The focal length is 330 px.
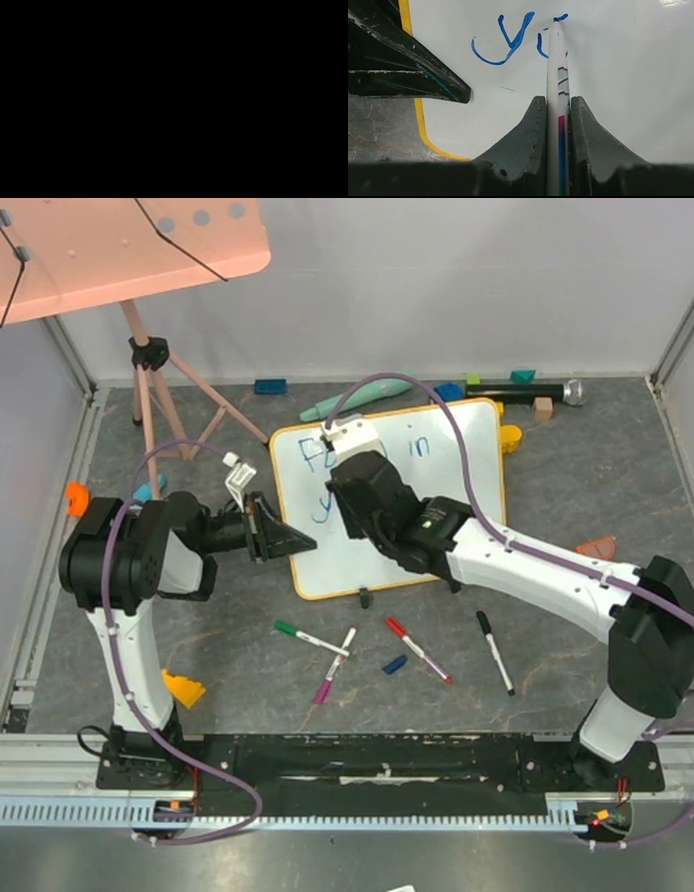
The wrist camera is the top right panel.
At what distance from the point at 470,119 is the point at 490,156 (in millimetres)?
183

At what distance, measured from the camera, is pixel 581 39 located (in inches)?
7.19

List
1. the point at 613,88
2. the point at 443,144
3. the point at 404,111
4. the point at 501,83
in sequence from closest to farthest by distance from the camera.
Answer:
the point at 613,88 → the point at 501,83 → the point at 443,144 → the point at 404,111

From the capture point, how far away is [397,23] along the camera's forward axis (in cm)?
21.3

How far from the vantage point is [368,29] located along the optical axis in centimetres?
19.5

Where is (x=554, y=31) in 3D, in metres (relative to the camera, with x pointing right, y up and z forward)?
(0.018, 0.036, 0.172)

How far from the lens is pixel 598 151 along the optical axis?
0.276 ft

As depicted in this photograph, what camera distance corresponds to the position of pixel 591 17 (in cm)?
17.1

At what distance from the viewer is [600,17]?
0.170m

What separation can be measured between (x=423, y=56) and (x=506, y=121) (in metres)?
0.078

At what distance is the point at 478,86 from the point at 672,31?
5.27 inches

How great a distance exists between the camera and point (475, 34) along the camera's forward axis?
202mm

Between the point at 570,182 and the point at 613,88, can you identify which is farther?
the point at 613,88

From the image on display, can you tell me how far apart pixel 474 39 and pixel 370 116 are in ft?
0.601

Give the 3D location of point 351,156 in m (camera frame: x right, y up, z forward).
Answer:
(-0.158, -0.055, 0.337)

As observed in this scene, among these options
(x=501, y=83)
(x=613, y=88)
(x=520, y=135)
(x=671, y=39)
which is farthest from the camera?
(x=501, y=83)

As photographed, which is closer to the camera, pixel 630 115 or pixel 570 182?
pixel 570 182

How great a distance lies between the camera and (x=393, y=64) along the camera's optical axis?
0.225 meters

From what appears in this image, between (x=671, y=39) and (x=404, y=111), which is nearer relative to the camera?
(x=671, y=39)

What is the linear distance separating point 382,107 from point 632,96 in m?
0.244

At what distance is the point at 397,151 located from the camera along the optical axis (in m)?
0.334

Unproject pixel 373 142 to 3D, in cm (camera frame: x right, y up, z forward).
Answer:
(-13.9, -4.1, 33.6)

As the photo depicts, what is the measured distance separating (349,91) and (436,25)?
0.078 metres
